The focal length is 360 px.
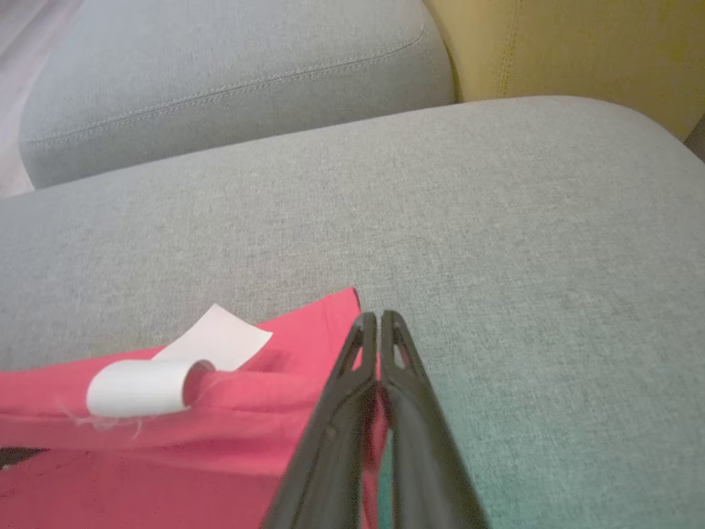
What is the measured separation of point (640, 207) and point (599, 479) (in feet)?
0.55

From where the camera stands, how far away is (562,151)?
0.26 metres

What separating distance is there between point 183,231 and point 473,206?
190 mm

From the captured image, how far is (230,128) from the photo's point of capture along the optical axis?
17.77 inches

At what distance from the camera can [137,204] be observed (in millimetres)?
281

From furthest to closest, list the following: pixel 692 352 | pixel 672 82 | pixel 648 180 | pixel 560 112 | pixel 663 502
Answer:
pixel 672 82, pixel 560 112, pixel 648 180, pixel 692 352, pixel 663 502

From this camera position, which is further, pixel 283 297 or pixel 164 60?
pixel 164 60

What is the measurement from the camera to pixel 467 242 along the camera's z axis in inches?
8.28

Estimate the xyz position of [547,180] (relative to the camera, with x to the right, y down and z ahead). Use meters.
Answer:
(0.130, -0.056, 0.237)

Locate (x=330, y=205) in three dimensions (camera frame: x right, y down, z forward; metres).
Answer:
(-0.015, -0.039, 0.246)

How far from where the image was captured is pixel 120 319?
21.0 centimetres

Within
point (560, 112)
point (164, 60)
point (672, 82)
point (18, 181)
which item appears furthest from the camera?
point (18, 181)

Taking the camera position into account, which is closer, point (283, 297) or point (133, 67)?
point (283, 297)

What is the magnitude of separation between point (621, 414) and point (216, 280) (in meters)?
0.22

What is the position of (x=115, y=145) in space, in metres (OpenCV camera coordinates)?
(-0.282, -0.142, 0.455)

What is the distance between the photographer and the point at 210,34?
47.1cm

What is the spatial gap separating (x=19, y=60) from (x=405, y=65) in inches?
74.24

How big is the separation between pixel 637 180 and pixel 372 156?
183mm

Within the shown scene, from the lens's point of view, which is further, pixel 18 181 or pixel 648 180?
pixel 18 181

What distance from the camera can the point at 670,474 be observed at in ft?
0.42

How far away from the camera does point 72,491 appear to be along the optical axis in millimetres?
148

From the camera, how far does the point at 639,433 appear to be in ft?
0.45

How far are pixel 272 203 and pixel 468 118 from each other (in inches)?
6.85
